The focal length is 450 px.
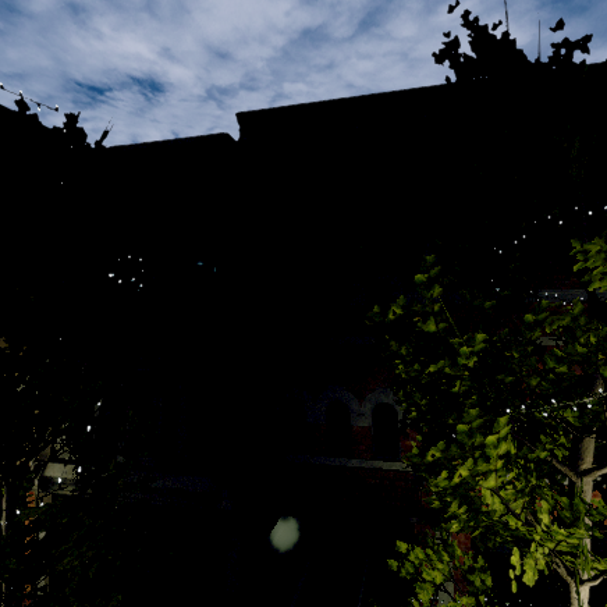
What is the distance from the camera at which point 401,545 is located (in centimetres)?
692

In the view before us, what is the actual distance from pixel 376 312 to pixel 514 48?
2852 mm

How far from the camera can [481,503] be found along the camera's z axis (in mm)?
4298

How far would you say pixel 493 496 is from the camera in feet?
13.5

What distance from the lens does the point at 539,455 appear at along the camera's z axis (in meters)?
3.94

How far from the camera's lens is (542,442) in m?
5.89

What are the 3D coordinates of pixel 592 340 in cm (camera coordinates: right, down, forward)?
(252, 29, 404)

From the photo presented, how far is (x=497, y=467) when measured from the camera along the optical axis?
384cm

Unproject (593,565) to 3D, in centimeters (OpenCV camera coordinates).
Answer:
(248, 220, 419)

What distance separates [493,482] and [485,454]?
21cm

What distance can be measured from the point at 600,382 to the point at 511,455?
6.76 feet

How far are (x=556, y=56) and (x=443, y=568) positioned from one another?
6510 millimetres

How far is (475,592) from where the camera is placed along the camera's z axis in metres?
6.44

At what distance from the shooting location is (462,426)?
3.81 m

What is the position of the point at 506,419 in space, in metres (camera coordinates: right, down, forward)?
(1.54, 0.85, 3.58)

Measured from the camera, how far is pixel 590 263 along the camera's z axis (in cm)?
389

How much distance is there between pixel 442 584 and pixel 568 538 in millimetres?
3491

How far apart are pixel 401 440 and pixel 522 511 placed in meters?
5.33
